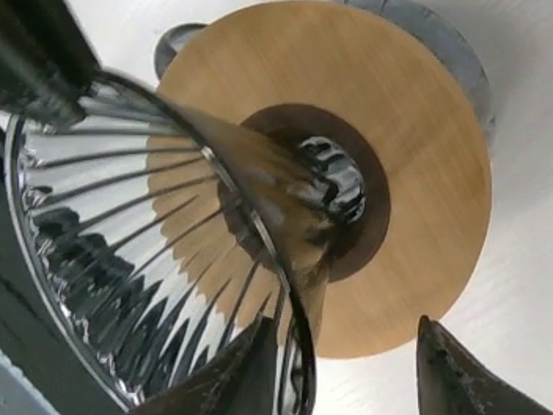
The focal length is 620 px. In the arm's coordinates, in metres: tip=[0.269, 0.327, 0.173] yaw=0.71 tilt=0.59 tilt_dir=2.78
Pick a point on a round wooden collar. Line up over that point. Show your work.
Round wooden collar: at (332, 58)
Where the gripper would land: (400, 259)
Offset right in the image ≈ -0.022 m
Offset up in the image ≈ 0.061 m
Image right, in the arm's axes = (cos(yaw), sin(yaw)) = (cos(0.71), sin(0.71)) = (0.758, 0.652)
Image up, in the arm's axes = (-sin(yaw), cos(yaw)) = (-0.652, 0.758)
Move = offset right · image right + offset up · image up = -0.022 · (0.758, 0.652) + 0.061 · (-0.652, 0.758) = (-0.056, 0.032) m
New position = tip + move = (0.269, 0.327) + (-0.056, 0.032) = (0.213, 0.359) m
Distance to move = √((-0.056)² + 0.032²) = 0.064 m
Lined up before moving (within 0.02 m)? 0.064 ≥ 0.02, so no
